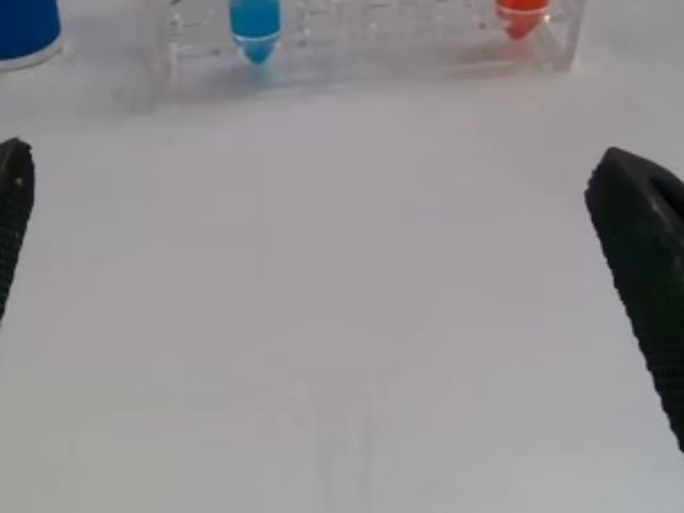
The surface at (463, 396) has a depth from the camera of 0.27 metres.
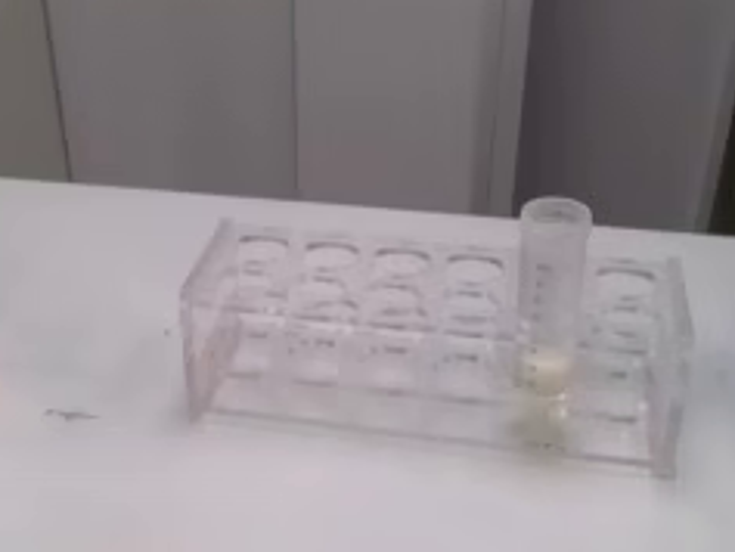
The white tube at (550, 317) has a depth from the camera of 0.46 metres.
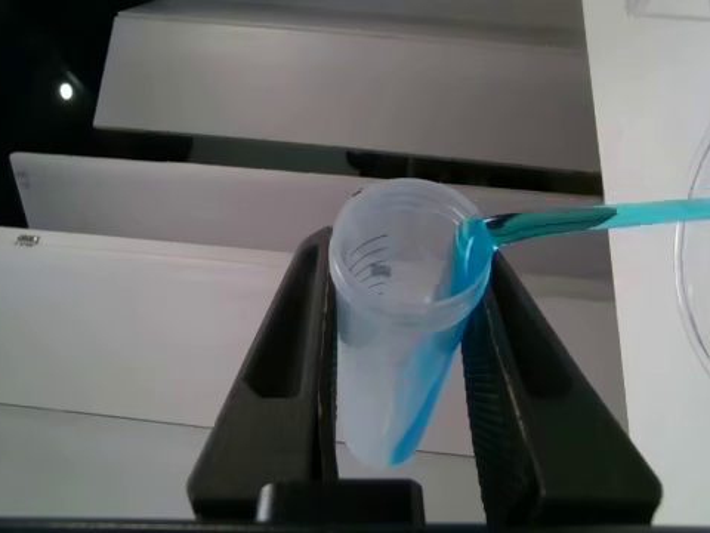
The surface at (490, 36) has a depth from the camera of 1.65 metres.
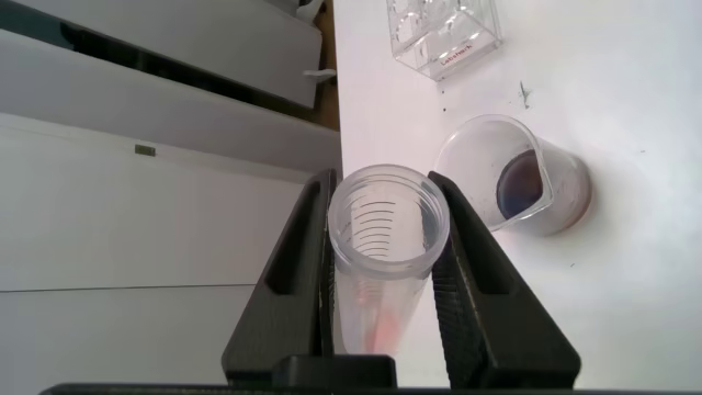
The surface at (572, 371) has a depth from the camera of 0.06 metres.
